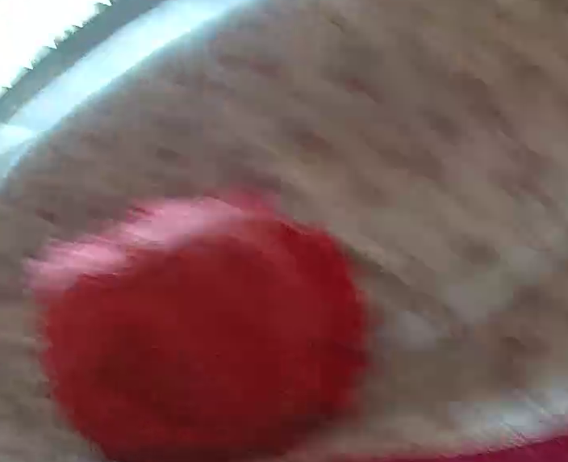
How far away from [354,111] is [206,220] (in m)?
0.214

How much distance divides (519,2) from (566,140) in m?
0.168

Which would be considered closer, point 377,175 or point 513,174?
point 513,174

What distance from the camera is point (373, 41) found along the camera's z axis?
549 millimetres

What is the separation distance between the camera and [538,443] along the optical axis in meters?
0.315

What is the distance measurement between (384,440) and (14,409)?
2.222 ft

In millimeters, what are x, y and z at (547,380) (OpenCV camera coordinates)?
(268, 138, 435)

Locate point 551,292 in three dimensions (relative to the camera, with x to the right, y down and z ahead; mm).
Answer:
(266, 48, 443)

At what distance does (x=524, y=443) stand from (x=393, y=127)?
1.200ft

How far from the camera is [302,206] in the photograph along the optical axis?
582mm

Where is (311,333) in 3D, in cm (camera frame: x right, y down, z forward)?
(2.7, 9.8, 47.1)

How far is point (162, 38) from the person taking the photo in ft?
2.229

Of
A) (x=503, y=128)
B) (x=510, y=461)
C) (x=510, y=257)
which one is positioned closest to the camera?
(x=510, y=461)

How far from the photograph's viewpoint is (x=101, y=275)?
53.4cm

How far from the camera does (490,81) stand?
0.511 meters

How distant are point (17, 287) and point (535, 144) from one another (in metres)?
0.831

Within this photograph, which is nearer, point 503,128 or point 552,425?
point 552,425

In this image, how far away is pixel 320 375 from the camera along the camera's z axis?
480 millimetres

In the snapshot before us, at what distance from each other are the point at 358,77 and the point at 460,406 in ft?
1.254

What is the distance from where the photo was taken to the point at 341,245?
0.550m

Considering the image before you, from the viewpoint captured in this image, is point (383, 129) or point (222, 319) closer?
point (222, 319)

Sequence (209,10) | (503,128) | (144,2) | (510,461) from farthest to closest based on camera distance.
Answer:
1. (144,2)
2. (209,10)
3. (503,128)
4. (510,461)

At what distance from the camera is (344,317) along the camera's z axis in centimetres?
47.3
